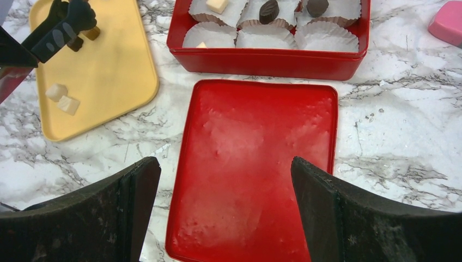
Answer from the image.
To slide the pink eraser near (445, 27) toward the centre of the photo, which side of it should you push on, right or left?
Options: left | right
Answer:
right
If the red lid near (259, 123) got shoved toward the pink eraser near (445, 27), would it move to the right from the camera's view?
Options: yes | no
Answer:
yes
